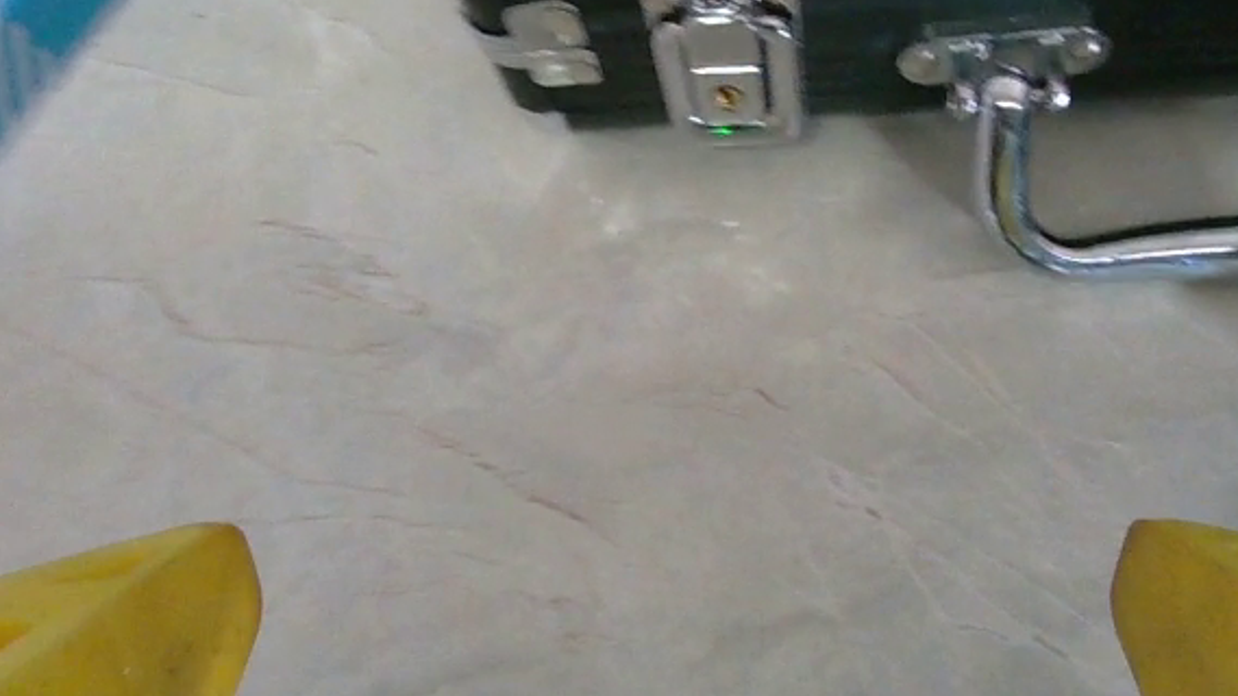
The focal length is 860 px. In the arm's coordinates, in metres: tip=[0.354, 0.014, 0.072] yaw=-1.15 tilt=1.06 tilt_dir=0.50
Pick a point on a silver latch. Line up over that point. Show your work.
Silver latch: at (727, 53)
Spot straight below the gripper: (729, 655)
Gap right in the image ≈ 0.008 m
Gap up in the image ≈ 0.093 m
Image right, in the arm's axes = (cos(yaw), sin(yaw)) = (cos(-1.15), sin(-1.15)) = (0.408, -0.913)
Image up, in the arm's axes = (-sin(yaw), cos(yaw)) = (0.913, 0.408)
Move = gap right × image right + gap up × image up = 0.008 × (0.408, -0.913) + 0.093 × (0.913, 0.408) = (0.088, 0.031) m
Goal = tip + move = (0.354, 0.014) + (0.088, 0.031) = (0.442, 0.045) m
Length of the move = √(0.088² + 0.031²) = 0.093 m
Lined up before the move (within 0.02 m)? 0.093 ≥ 0.02, so no
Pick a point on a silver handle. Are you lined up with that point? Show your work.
Silver handle: at (1121, 240)
Spot straight below the gripper: (729, 655)
Gap right in the image ≈ 0.074 m
Gap up in the image ≈ 0.062 m
Image right, in the arm's axes = (cos(yaw), sin(yaw)) = (cos(-1.15), sin(-1.15)) = (0.408, -0.913)
Image up, in the arm's axes = (-sin(yaw), cos(yaw)) = (0.913, 0.408)
Move = gap right × image right + gap up × image up = 0.074 × (0.408, -0.913) + 0.062 × (0.913, 0.408) = (0.087, -0.042) m
Goal = tip + move = (0.354, 0.014) + (0.087, -0.042) = (0.441, -0.028) m
Length of the move = √(0.087² + (-0.042)²) = 0.097 m
Lined up (within 0.02 m)? 0.097 ≥ 0.02, so no
